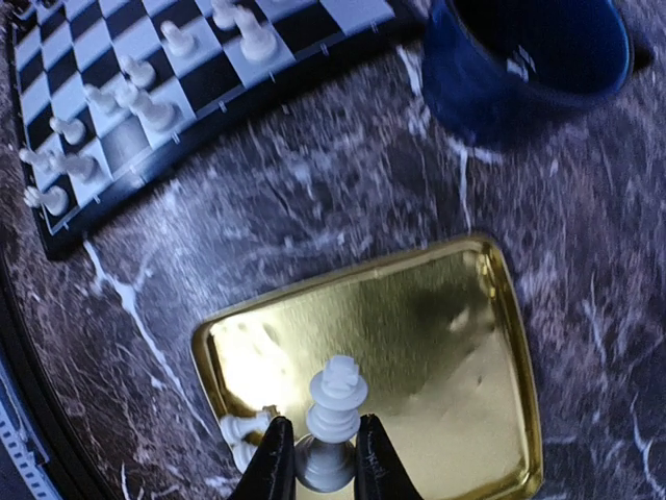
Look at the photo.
Compute the depth of the gold tray near (437, 344) in camera coordinates. Tell me briefly.
Answer: Close to 18.2 cm.
please estimate depth for the cream-white king near (335, 416)
Tell me briefly.
Answer: 7.4 cm.
I need the depth offset of pixel (63, 265) relative to pixel (66, 160), please. Tell me briefly.
Answer: 4.2 cm more distance.
If you stretched a string from the gold tray near (437, 344) straight to the cream-white king near (335, 416), how long would it be? Answer in a sentence.
Answer: It comes to 12.3 cm.
